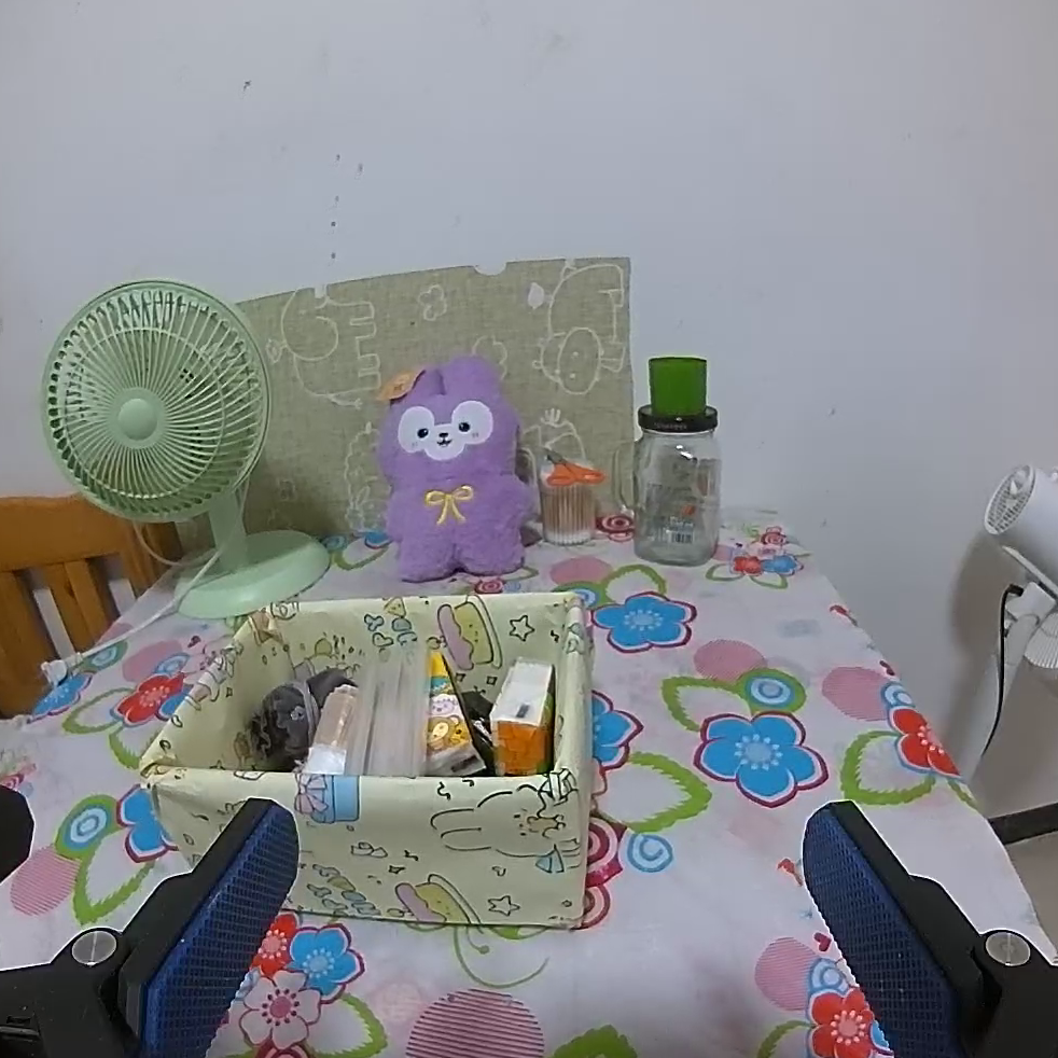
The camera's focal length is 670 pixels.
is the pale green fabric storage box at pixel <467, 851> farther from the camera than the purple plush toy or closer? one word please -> Closer
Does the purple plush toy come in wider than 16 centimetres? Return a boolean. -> False
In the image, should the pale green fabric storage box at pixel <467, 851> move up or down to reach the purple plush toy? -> Up
